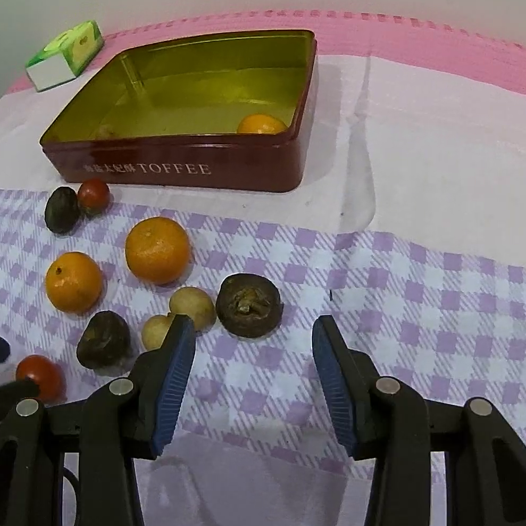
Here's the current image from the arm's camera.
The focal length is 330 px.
Prompt: Is the dark wrinkled fruit at (250, 306) narrow enough for the fingers, given they open to 2.5 centimeters? Return a boolean.
Response: false

Prompt: Please state how far the orange at (155, 244) has to travel left/right, up/down and forward/back, in directions relative to the camera, to get to the dark wrinkled fruit at (250, 306). (in cm)
Response: 5.6 centimeters to the right, 3.1 centimeters down, 2.1 centimeters back

Prompt: in the photo, does the orange at (155, 244) have to go down or up to get to the red tomato at (34, 366)?
Response: down

Prompt: To bring the red tomato at (34, 366) to the dark wrinkled fruit at (250, 306), should the robot move it toward the left or the right side of the image?
Response: right

